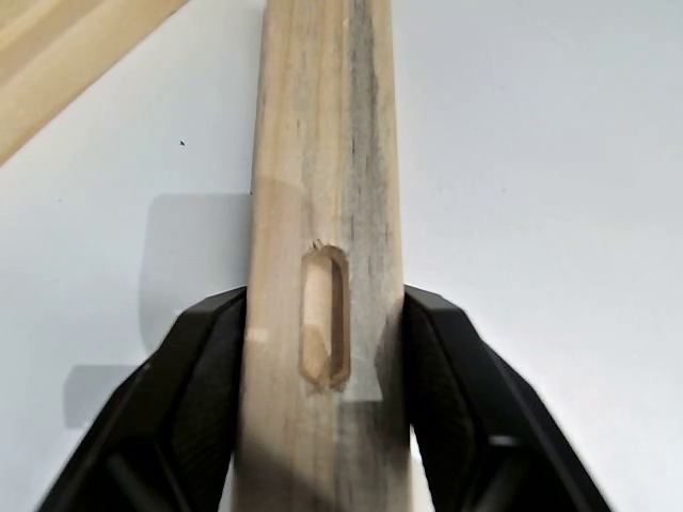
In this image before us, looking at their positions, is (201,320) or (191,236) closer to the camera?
(201,320)

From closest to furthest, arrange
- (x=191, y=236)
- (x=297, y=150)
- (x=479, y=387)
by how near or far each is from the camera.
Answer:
1. (x=479, y=387)
2. (x=297, y=150)
3. (x=191, y=236)

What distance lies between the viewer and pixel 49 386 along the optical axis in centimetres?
10.4

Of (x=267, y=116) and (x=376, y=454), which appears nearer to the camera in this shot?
(x=376, y=454)

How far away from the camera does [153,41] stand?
146 millimetres

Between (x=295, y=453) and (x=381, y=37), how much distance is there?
13.0 centimetres

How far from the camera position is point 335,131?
0.098m

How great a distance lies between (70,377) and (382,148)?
0.405 feet

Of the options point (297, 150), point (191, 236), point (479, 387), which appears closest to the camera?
point (479, 387)

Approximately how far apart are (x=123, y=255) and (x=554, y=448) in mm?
134

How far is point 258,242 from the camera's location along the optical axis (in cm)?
8.7

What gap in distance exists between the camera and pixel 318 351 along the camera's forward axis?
8.1 centimetres

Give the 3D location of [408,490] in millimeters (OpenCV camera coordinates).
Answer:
(17, 48, 72)

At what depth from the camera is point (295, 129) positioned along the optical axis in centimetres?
9.8

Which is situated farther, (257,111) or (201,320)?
(257,111)

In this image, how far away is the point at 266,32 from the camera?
112 millimetres

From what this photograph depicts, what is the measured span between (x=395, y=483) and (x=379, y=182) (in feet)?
0.251

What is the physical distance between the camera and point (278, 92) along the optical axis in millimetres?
102

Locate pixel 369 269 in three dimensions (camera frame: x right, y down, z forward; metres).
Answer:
(0.010, -0.001, 0.086)

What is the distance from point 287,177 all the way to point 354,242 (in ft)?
0.091

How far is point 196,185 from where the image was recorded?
0.125 meters

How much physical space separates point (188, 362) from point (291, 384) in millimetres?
24

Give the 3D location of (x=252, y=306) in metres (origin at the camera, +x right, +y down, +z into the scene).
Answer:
(-0.020, 0.008, 0.082)
